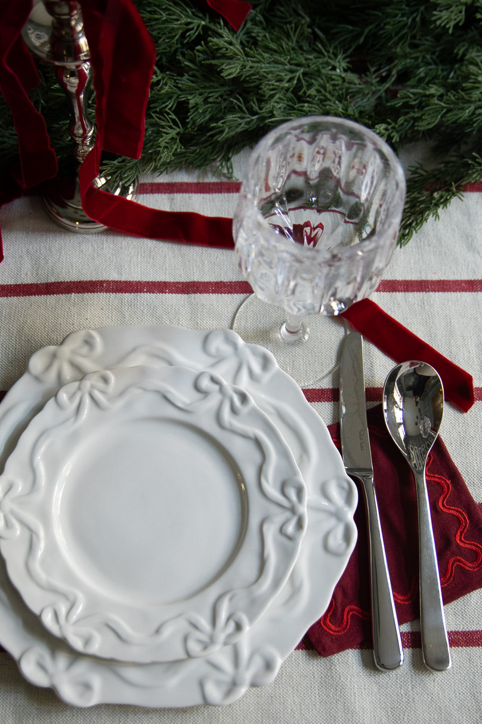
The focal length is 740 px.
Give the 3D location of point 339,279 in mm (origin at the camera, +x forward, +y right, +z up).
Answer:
(546, 71, 60)

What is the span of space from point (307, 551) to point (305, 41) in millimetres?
479

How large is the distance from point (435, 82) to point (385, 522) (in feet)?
1.38

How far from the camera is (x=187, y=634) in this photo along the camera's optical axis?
49 cm

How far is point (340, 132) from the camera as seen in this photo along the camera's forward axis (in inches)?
23.7

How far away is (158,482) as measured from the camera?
1.79 feet

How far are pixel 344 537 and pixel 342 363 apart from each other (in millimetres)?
160

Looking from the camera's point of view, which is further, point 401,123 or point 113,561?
point 401,123

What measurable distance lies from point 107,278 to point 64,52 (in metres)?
0.20

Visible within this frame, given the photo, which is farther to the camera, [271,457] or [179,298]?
[179,298]

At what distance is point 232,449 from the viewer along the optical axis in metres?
0.56

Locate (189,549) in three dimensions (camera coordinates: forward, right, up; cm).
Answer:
(52, -4, -14)

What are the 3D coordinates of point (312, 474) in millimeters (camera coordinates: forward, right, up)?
(562, 54, -86)

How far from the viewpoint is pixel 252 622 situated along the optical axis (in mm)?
498

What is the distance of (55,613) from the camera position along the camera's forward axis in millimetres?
485

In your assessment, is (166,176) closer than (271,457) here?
No

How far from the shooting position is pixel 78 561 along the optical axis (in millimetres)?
515

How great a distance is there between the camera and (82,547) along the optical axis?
52cm

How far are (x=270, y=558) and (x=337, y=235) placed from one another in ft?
0.96

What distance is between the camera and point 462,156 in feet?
2.44

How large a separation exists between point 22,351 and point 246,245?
21 cm
